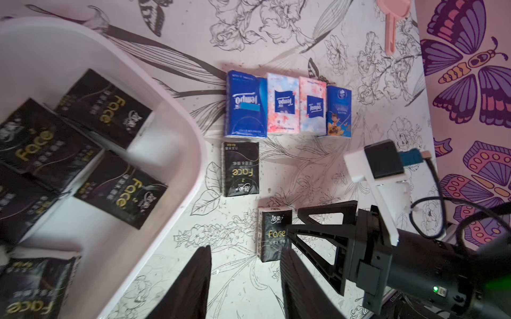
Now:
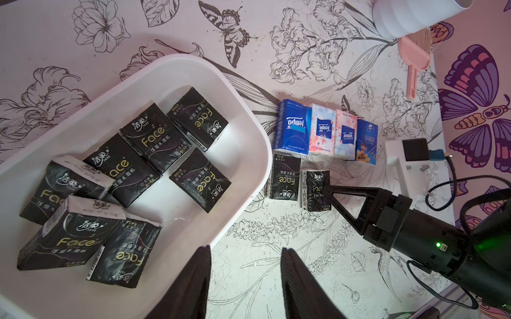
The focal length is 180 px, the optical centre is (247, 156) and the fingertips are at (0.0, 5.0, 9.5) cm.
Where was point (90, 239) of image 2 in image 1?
out of view
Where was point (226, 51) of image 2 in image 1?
[143, 14]
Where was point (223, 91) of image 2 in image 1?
[127, 72]
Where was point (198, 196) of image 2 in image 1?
[121, 212]
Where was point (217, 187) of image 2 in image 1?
[147, 197]
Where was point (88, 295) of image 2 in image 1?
out of view
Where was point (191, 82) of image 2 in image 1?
[84, 62]
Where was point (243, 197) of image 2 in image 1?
[175, 207]
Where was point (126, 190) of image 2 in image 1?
[6, 223]
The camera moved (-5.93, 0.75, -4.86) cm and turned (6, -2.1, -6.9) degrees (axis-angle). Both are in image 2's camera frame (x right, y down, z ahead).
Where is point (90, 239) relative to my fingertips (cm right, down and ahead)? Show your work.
In image 1: out of view, so can't triangulate
Depth by eye ≈ 16.3 cm
Right of the camera ≈ -14.2 cm
Down from the camera ≈ 7.1 cm
Offset = (right, down, depth) − fingertips = (-14.2, 7.1, 16.3) − (0.0, 5.0, 9.5) = (-14.2, 2.1, 6.8) cm
Between the fingers? no
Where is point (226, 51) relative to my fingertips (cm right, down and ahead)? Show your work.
In image 1: (143, 14)
Lens distortion: small
Corrected for the turn = (143, 14) rotated by (-6, 2.1, 6.9) degrees = (174, 35)
Disparity in x = 174 − 226 = -52 px
Pixels from centre = 174 − 247 = -73 px
Depth = (focal length × move right − pixels from centre × move ahead) / disparity = (180 × (-5.93) − (-73) × (-4.86)) / (-52) = (-1067.4 − 354.78) / (-52) = -1422.18 / (-52) = 27.3 cm
Right of the camera ≈ -3.1 cm
Down from the camera ≈ -15.0 cm
Offset = (right, down, depth) − fingertips = (-3.1, -15.0, 27.3) − (0.0, 5.0, 9.5) = (-3.1, -20.0, 17.8) cm
Between the fingers? no
